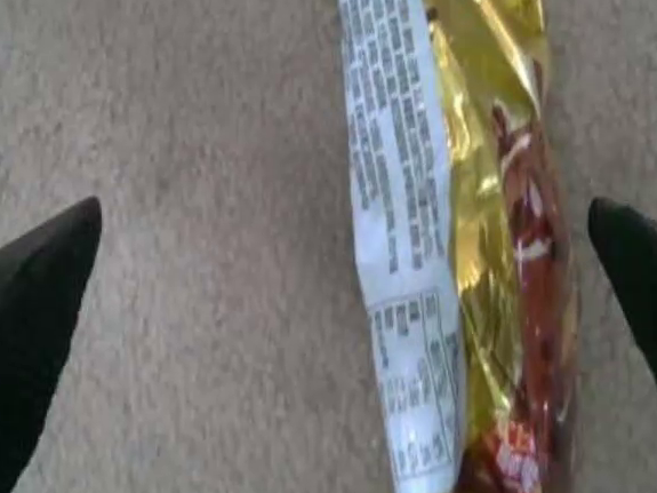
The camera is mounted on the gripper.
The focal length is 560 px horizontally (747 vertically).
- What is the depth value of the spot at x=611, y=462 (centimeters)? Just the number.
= 15.7
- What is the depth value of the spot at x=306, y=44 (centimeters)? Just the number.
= 17.3
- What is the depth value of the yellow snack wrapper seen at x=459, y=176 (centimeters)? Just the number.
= 13.7
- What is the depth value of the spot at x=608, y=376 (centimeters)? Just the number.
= 15.8
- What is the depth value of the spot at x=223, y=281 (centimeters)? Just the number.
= 17.6
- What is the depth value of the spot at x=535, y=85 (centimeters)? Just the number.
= 12.1
